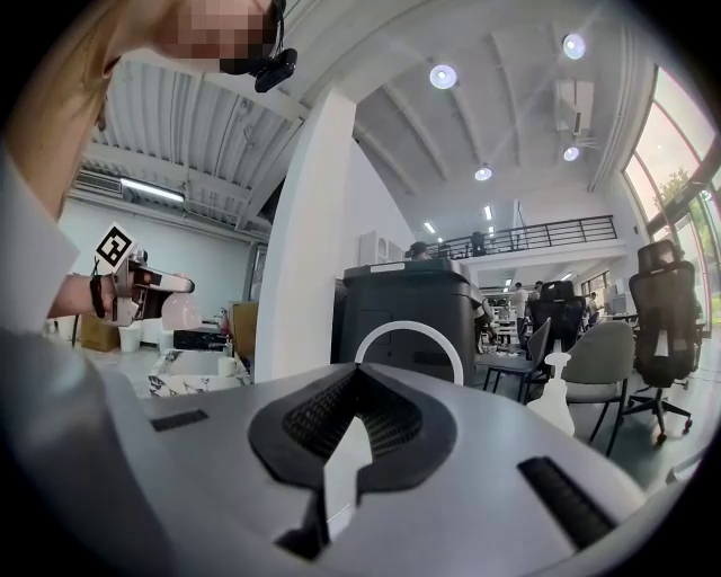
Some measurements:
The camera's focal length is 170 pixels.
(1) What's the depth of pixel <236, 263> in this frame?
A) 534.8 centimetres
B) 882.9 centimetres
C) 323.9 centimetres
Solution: C
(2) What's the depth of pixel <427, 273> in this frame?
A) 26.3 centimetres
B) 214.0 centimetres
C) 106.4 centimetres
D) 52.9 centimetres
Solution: D
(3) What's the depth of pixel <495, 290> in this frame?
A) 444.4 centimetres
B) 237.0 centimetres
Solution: A
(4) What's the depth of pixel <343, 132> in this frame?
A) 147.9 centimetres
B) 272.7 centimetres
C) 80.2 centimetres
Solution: C
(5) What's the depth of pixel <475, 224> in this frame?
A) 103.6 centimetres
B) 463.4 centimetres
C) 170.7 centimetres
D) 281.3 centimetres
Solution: B
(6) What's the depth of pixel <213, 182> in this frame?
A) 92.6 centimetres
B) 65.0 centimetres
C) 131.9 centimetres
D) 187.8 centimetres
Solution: D
